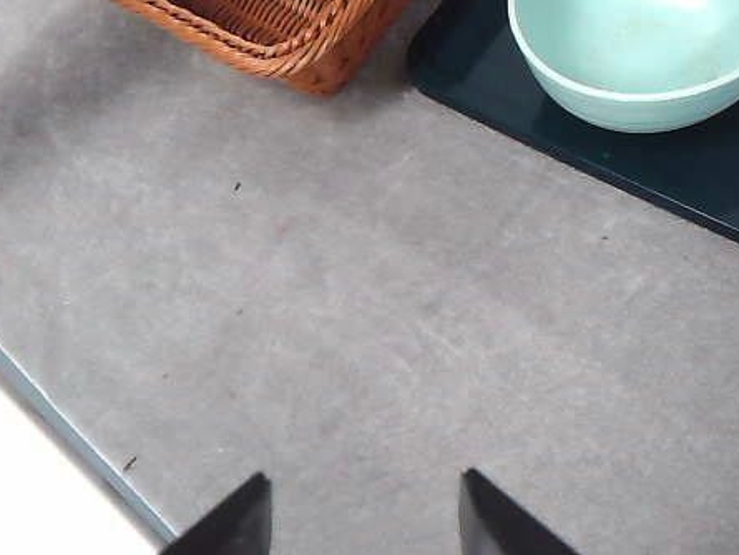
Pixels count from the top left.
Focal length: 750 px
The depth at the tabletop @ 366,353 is 13.7 inches.
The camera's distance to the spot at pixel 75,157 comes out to 18.2 inches.
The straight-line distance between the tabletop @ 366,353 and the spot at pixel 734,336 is 6.1 inches.
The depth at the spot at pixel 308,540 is 12.5 inches.
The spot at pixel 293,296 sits 14.7 inches from the camera.
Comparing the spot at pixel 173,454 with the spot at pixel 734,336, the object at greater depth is the spot at pixel 173,454.
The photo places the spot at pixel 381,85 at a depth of 16.4 inches.
